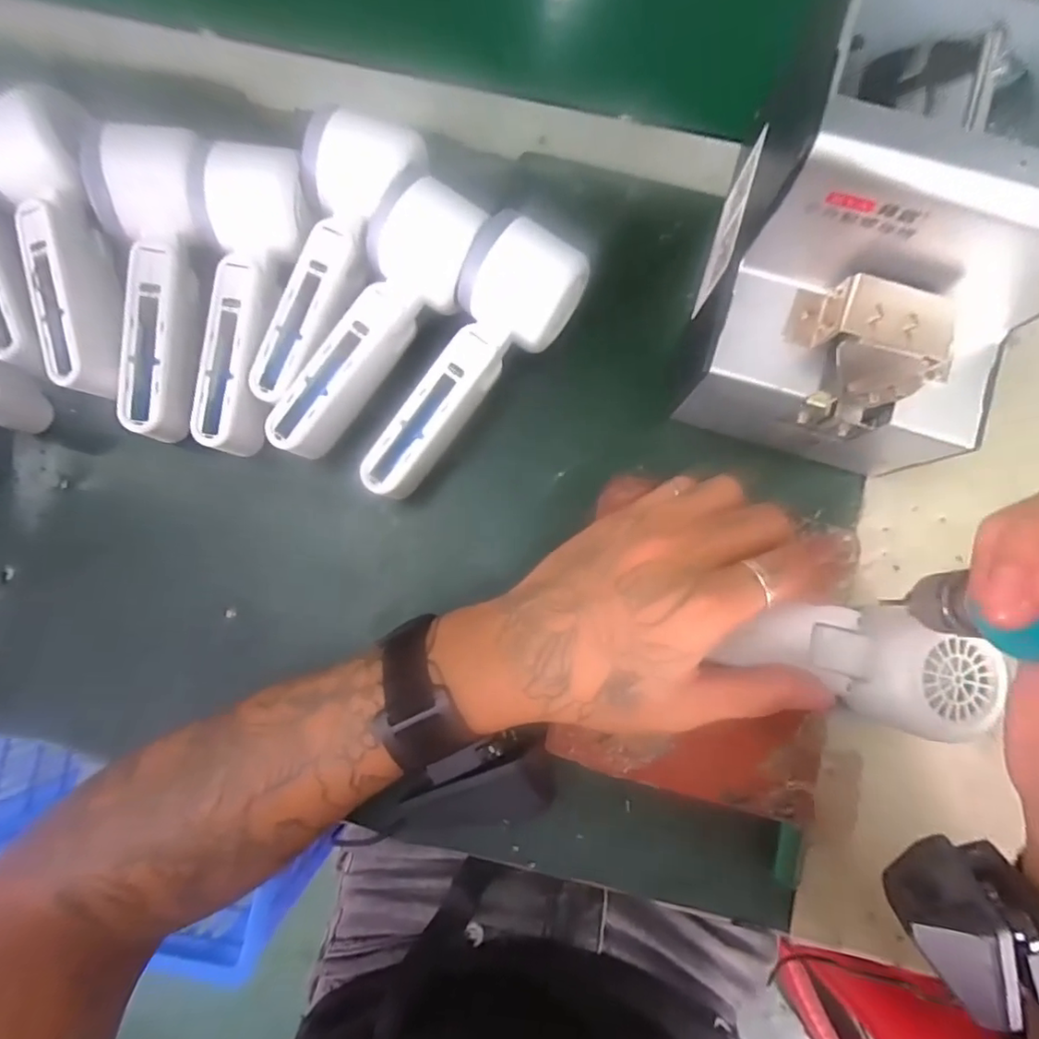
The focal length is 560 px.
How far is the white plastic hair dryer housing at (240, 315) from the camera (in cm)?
30.4
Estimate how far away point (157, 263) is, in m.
0.280
